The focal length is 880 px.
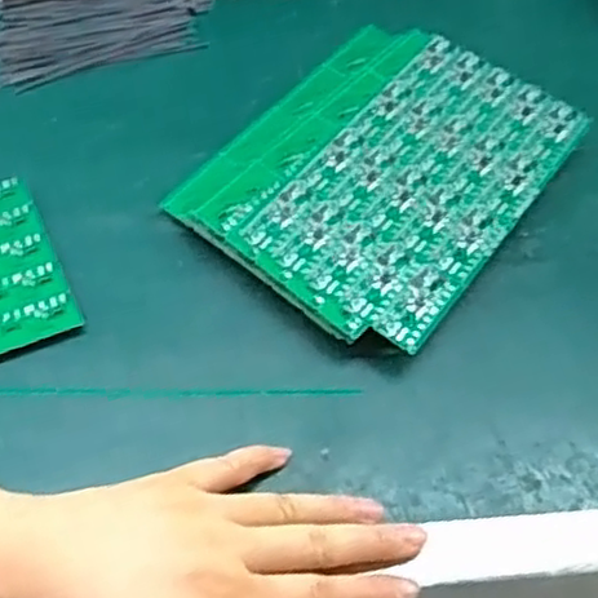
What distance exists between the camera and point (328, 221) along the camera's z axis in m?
0.443

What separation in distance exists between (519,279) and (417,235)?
0.205 ft

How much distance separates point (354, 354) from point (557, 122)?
181mm

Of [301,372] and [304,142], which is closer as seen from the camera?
[301,372]

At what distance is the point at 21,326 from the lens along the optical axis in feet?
1.362

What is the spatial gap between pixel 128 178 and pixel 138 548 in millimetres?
223

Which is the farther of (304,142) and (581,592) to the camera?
(304,142)

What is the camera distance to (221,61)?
0.530 meters

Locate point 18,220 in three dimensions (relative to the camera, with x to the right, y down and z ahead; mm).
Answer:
(-144, -41, 446)

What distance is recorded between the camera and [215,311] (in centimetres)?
43.8

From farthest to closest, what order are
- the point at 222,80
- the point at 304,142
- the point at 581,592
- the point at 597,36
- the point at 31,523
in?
the point at 597,36 → the point at 222,80 → the point at 304,142 → the point at 581,592 → the point at 31,523

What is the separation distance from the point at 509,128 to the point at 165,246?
0.198 metres

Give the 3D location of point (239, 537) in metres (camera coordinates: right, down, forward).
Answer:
(-0.023, 0.094, 0.345)

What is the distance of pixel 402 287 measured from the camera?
1.400 feet

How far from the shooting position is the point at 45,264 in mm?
435

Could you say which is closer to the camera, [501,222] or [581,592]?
[581,592]

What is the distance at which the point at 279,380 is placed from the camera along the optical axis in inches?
16.51

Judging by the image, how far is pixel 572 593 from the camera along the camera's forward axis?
37.0cm

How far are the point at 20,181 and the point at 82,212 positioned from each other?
36 mm

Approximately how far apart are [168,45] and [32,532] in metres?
0.323

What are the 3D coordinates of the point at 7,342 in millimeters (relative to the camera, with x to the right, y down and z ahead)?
(-138, 21, 411)

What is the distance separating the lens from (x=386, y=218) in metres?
0.448

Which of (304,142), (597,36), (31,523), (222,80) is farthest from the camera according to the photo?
(597,36)
